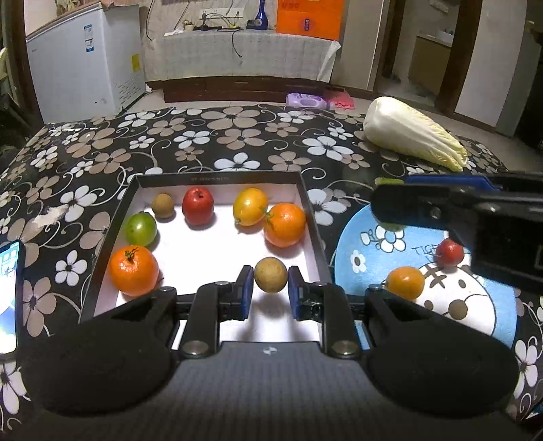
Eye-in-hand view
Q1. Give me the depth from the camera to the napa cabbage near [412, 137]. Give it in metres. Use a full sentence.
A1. The range from the camera to the napa cabbage near [412, 137] is 0.343 meters.

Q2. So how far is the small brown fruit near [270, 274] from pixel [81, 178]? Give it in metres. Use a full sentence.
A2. Between the small brown fruit near [270, 274] and pixel [81, 178], the distance is 0.330 meters.

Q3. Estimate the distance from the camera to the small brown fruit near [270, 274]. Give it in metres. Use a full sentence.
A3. The camera is separated from the small brown fruit near [270, 274] by 0.144 meters.

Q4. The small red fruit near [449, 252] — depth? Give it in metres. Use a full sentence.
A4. In this image, the depth of the small red fruit near [449, 252] is roughly 0.203 meters.

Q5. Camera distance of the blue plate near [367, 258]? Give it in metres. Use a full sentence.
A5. The range from the camera to the blue plate near [367, 258] is 0.221 meters.

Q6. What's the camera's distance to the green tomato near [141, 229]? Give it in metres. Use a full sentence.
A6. Measured from the camera, the green tomato near [141, 229] is 0.207 meters away.

